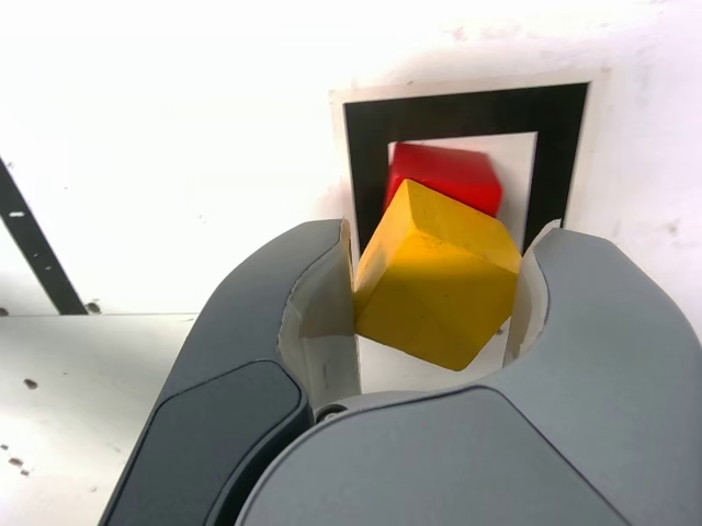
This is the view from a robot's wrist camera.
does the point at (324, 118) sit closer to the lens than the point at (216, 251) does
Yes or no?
yes
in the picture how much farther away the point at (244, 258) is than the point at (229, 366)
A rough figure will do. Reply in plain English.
Around 15 centimetres, I think.
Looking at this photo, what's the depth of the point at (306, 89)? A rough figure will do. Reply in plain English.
18 centimetres or so.
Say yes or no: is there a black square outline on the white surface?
yes
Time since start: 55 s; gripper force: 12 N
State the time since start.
55 s
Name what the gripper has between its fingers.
a yellow-orange cube
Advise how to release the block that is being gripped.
Lower it gently until it is supported, then open the fingers slowly so it doesn't tip or knock the block beside it.
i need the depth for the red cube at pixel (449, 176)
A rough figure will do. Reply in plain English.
That's 16 centimetres.
